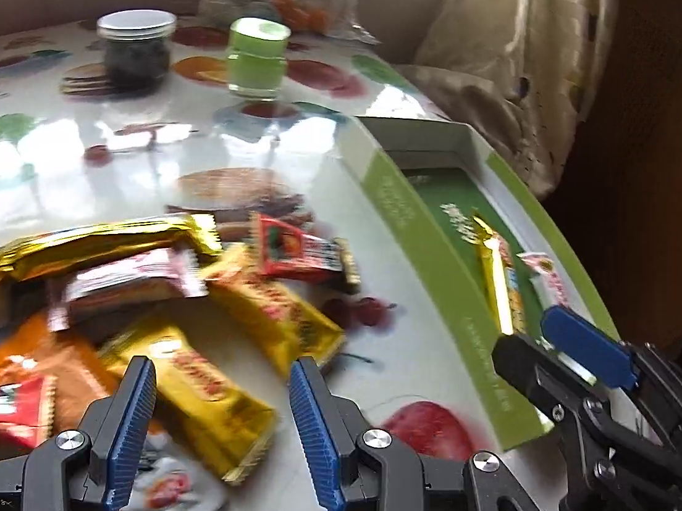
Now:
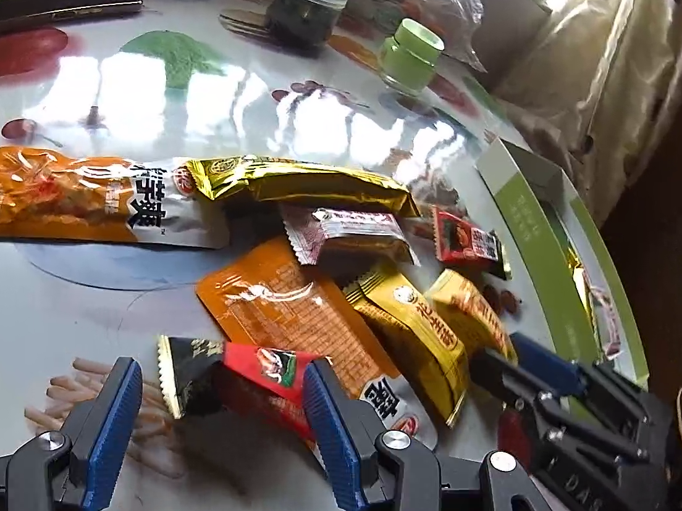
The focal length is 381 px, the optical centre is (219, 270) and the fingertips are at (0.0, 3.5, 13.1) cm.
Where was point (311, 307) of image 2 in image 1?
[63, 372]
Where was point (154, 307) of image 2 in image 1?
out of view
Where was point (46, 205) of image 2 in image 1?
out of view
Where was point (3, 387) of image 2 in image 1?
out of view
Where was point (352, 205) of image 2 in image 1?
[116, 257]
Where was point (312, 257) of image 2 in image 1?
[65, 322]
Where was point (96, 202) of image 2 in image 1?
out of view
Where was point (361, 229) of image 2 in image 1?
[106, 282]
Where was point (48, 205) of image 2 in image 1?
out of view
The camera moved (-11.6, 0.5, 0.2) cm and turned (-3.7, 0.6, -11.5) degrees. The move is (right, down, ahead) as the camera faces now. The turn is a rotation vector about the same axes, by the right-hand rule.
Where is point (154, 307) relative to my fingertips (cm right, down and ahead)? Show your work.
In image 1: out of view, so can't triangulate
Depth by eye ~ 14.8 cm
Right of the camera = (x - centre x) * depth / focal length = (154 - 219) * 14.8 / 381 = -2.5 cm
Down from the camera = (y - centre y) * depth / focal length = (307 - 270) * 14.8 / 381 = 1.4 cm
Offset = (right, down, depth) - fingertips = (-2.5, 1.4, 14.8) - (0.0, 3.5, 13.1) = (-2.5, -2.1, 1.7) cm
Between the fingers? no
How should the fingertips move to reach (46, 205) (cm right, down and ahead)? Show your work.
In image 1: out of view, so can't triangulate
Depth by eye ~ 15.1 cm
Right of the camera ~ -7.5 cm
Down from the camera ~ -2.8 cm
Offset = (right, down, depth) - fingertips = (-7.5, -2.8, 15.1) - (0.0, 3.5, 13.1) = (-7.5, -6.3, 2.0) cm
Between the fingers? no
